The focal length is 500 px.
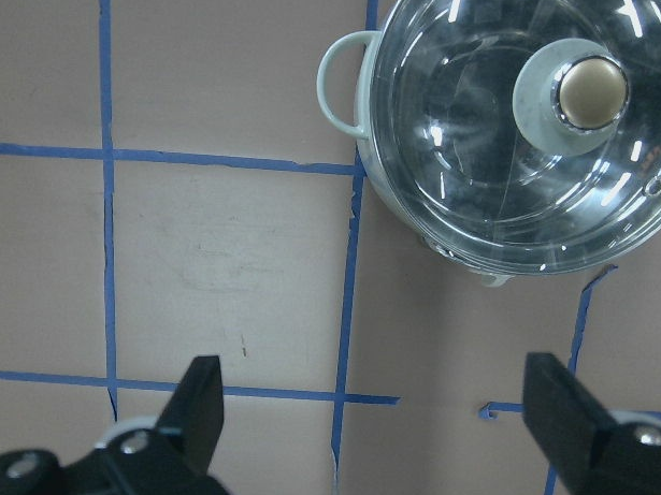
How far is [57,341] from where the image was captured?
1.688ft

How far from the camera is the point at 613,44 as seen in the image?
0.366m

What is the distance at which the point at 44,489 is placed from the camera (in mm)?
92

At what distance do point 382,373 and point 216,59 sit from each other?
346 mm

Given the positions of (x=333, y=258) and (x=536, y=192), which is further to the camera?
(x=333, y=258)

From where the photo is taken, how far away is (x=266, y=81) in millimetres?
462

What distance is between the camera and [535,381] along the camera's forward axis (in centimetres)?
13.4

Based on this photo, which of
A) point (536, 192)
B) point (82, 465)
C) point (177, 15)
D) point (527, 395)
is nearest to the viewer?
point (82, 465)

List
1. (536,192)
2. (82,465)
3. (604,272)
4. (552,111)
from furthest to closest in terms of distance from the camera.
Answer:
(604,272), (536,192), (552,111), (82,465)

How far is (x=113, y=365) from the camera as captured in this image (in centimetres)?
52.0

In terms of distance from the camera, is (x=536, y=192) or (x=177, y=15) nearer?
(x=536, y=192)

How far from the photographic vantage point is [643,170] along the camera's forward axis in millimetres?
355

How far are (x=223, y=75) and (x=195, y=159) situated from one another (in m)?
0.081

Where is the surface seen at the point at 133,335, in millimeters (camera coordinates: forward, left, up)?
(513, 200, -90)

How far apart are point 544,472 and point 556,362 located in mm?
497

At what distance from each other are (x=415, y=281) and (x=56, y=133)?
0.370 meters

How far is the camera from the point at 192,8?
44.9 centimetres

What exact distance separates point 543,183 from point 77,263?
43.7 cm

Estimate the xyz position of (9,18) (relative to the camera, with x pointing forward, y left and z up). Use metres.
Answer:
(0.451, 0.289, 0.206)

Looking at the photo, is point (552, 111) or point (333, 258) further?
point (333, 258)

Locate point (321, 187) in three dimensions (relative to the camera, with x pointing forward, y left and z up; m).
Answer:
(0.482, 0.008, 0.058)

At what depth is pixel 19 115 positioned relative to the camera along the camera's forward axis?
1.537ft

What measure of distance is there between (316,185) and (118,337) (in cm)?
25.4
